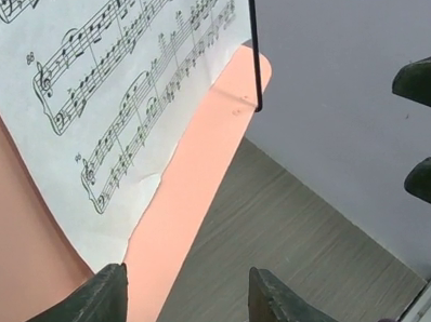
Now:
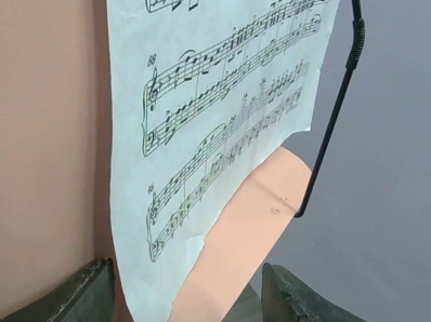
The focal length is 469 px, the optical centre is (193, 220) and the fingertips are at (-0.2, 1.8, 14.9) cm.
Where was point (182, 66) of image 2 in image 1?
[68, 47]
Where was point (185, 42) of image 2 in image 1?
[61, 26]
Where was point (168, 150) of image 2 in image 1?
[85, 120]
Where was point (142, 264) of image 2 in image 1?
[88, 220]
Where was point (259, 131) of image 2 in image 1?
[195, 59]
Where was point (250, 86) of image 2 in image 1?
[163, 26]
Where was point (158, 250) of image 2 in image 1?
[104, 202]
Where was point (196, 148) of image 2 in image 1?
[119, 105]
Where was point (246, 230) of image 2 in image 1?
[208, 146]
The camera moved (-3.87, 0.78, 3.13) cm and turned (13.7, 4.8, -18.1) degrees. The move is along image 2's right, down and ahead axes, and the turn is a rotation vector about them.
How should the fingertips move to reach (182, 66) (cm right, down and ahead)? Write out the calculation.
In image 1: (68, 47)
Lens distortion: small
Corrected for the turn = (68, 47) rotated by (-13.7, -4.8, 18.1) degrees = (76, 128)
Parallax in x = 76 - 182 = -106 px
Pixels from centre = 76 - 193 = -117 px
Depth = (focal length * move right - pixels from centre * move ahead) / parallax = (469 * (-3.87) - (-117) * 3.13) / (-106) = (-1815.03 - (-366.21)) / (-106) = -1448.82 / (-106) = 13.7 cm
Right of the camera = (x - centre x) * depth / focal length = (182 - 193) * 13.7 / 469 = -0.3 cm
Down from the camera = (y - centre y) * depth / focal length = (66 - 220) * 13.7 / 469 = -4.5 cm
Offset = (right, down, depth) - fingertips = (-0.3, -4.5, 13.7) - (-0.2, 1.8, 14.9) = (-0.1, -6.3, -1.2) cm
If I closed now, would that point be between the fingertips? no
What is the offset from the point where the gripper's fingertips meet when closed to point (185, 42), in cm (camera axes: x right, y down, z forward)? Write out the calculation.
In image 1: (61, 26)
Lens distortion: small
Corrected for the turn = (61, 26) rotated by (-13.7, -4.8, 18.1) degrees = (77, 109)
Parallax in x = 77 - 185 = -108 px
Pixels from centre = 77 - 193 = -116 px
Depth = (focal length * move right - pixels from centre * move ahead) / parallax = (469 * (-3.87) - (-116) * 3.13) / (-108) = (-1815.03 - (-363.08)) / (-108) = -1451.95 / (-108) = 13.4 cm
Right of the camera = (x - centre x) * depth / focal length = (185 - 193) * 13.4 / 469 = -0.2 cm
Down from the camera = (y - centre y) * depth / focal length = (42 - 220) * 13.4 / 469 = -5.1 cm
Offset = (right, down, depth) - fingertips = (-0.2, -5.1, 13.4) - (-0.2, 1.8, 14.9) = (0.0, -6.9, -1.5) cm
If I closed now, would that point be between the fingertips? no
